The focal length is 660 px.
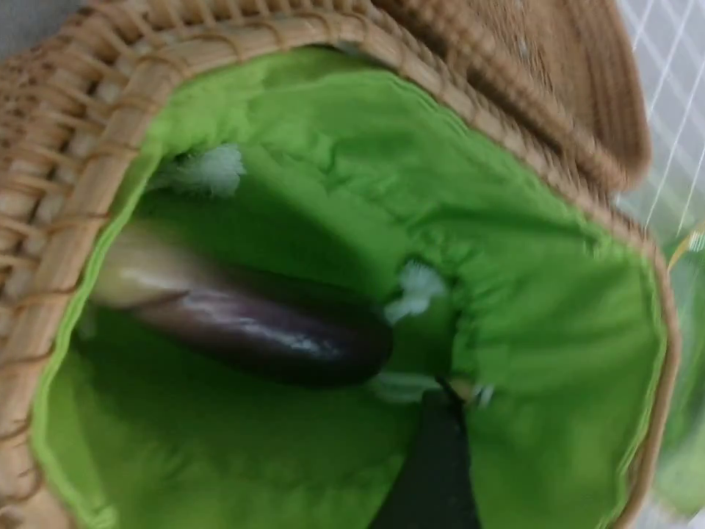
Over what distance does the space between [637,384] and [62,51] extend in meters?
0.238

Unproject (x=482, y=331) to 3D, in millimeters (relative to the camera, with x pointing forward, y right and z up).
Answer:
(312, 62, -32)

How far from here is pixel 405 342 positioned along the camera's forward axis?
31.1cm

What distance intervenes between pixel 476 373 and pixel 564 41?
172 millimetres

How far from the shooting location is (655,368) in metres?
0.266

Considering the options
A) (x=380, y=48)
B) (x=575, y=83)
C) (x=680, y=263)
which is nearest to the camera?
(x=380, y=48)

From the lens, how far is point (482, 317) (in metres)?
0.310

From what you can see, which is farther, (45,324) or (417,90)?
(417,90)

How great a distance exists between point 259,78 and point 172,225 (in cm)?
8.5

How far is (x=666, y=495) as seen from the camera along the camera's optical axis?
0.532 m

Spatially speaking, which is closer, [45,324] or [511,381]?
[45,324]

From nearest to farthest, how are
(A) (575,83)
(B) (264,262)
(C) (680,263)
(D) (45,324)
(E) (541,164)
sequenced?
(D) (45,324) → (E) (541,164) → (B) (264,262) → (A) (575,83) → (C) (680,263)

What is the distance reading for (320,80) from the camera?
17.6 centimetres

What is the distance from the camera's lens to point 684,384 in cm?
51.7

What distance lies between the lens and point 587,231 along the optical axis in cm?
26.5

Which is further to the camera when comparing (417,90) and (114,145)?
(417,90)

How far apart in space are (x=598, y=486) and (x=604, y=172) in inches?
5.05

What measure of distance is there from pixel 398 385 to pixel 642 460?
0.107 meters

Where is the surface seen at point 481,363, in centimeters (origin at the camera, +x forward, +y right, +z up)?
(31.1, 6.1, -4.7)

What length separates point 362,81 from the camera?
182mm

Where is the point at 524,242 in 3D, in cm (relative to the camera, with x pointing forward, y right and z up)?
(27.9, 7.3, 1.0)

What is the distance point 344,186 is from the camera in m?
0.263

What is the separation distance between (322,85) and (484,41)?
67 mm
